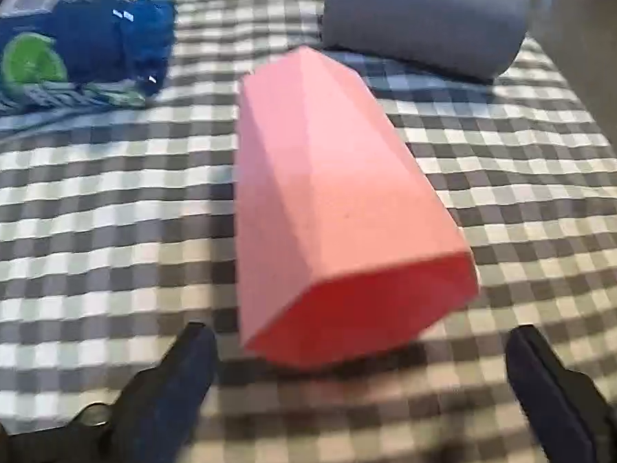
Input: If the arm carries something sideways from the blue plastic bottle at (74, 41) to the pink faceted cup, which direction does it move across the picture, right or left?
Output: Right.
Input: If depth keying removed only the more distant of the grey cylinder at (425, 10) and the pink faceted cup, would the pink faceted cup stay in the picture?
Output: Yes.
Input: Where should a robot be, left or right of the grey cylinder at (425, 10), to push it away from the side edge of the picture it's nearest?
Output: Right.
Input: If they were matching objects, which would take up fewer pixels in this wrist-camera shot, the pink faceted cup or the grey cylinder at (425, 10)?
Output: The grey cylinder.
Input: Sweeping the blue plastic bottle at (74, 41) away from the pink faceted cup means moving it which way in the image, left or right?
Output: Left.
Input: Suppose the image is rotated 180 degrees. Which of the blue plastic bottle at (74, 41) or the pink faceted cup would end up nearer the top edge?
Output: The pink faceted cup.
